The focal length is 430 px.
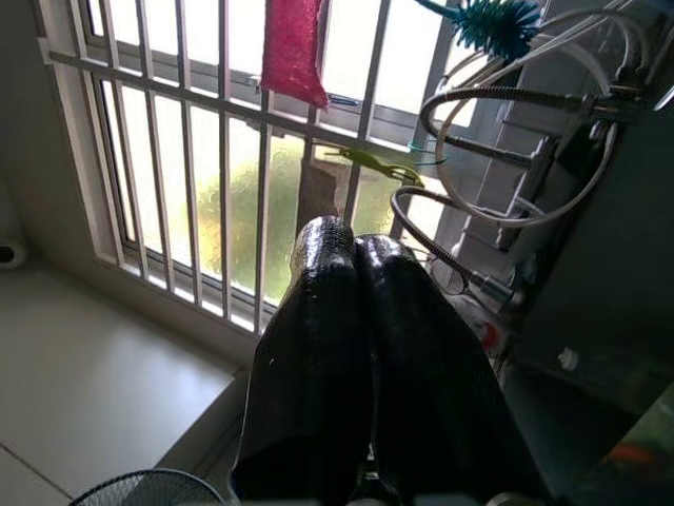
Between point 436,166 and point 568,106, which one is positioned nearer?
point 568,106

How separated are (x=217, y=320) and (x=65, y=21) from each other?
892mm

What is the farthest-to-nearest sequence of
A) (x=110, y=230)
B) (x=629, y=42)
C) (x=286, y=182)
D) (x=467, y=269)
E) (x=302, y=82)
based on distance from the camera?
(x=110, y=230) → (x=286, y=182) → (x=302, y=82) → (x=467, y=269) → (x=629, y=42)

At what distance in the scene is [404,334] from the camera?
6.3 centimetres

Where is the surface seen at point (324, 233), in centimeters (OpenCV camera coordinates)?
(-0.2, -0.3, 8.4)

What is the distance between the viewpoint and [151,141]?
1.097 meters

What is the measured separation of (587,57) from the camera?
1.703ft

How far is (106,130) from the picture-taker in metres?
1.237

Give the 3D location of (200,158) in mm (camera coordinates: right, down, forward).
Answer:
(-348, -231, 1078)

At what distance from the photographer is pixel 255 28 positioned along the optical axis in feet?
2.833

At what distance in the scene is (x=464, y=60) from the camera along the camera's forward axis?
2.065 feet

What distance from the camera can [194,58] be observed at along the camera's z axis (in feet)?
3.161

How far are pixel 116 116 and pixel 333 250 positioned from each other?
125.9 centimetres

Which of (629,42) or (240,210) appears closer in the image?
(629,42)

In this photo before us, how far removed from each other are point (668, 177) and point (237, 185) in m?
0.856

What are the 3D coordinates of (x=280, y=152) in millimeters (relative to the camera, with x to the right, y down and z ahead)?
(-126, -217, 949)

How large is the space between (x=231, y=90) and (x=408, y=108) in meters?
0.417

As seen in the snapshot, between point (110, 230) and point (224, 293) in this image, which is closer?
point (224, 293)

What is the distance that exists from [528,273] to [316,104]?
0.473m

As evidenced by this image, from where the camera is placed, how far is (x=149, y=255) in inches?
54.52

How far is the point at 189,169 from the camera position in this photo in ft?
3.521

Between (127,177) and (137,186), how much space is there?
0.046 meters

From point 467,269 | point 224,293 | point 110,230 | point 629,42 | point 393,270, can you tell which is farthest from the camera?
point 110,230
